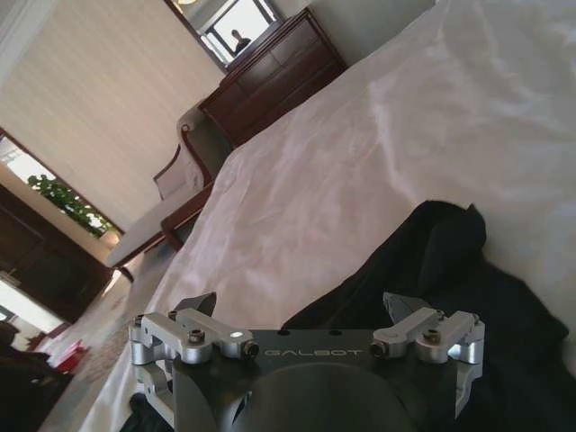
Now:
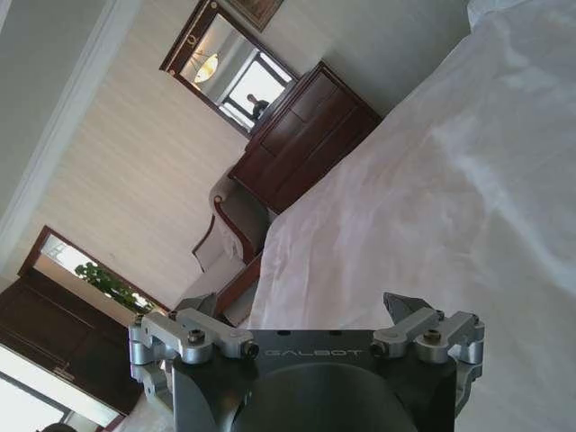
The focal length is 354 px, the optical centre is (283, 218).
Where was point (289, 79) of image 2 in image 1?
[274, 19]
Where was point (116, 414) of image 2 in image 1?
[60, 322]
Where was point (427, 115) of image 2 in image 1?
[373, 71]
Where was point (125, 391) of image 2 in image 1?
[72, 302]
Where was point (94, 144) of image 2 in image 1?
[62, 48]
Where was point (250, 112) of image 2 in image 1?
[232, 49]
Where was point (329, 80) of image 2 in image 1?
[312, 28]
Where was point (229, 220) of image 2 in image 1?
[193, 151]
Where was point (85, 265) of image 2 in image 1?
[39, 176]
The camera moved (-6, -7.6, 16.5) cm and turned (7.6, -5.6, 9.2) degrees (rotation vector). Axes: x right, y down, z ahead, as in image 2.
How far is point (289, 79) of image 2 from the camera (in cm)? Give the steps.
In image 1: (274, 19)
Lens distortion: small
With the camera's turn undone = (274, 19) rotated by (-7.6, 5.6, -9.2) degrees = (282, 78)
Disparity in x = 282 - 289 = -7 px, too small to triangulate
Estimated depth ≈ 299.0 cm
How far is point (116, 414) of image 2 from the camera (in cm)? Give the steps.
In image 1: (60, 322)
Lens distortion: small
With the camera's turn undone = (60, 322) rotated by (-7.6, 5.6, -9.2) degrees = (118, 400)
Disparity in y = 400 - 414 = -14 px
Pixels from centre = 400 - 218 = 182 px
Depth = (focal length · move down - pixels from centre · move ahead) / disparity = (354 · (-7.6) - 182 · 16.5) / (-14) = (-2690.4 - 3003) / (-14) = -5693.4 / (-14) = 406.7 cm
